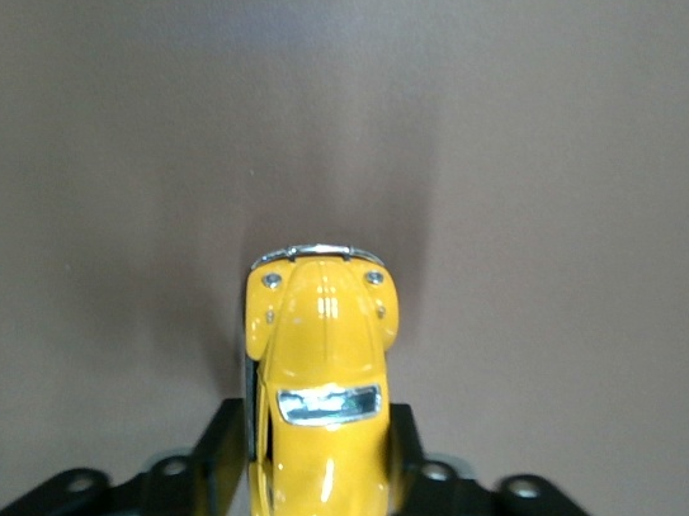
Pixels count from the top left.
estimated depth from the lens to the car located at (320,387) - 130 millimeters
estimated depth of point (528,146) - 162 millimeters
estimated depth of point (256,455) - 141 millimeters
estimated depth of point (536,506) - 101 millimeters
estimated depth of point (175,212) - 151 millimeters
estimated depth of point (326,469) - 129 millimeters
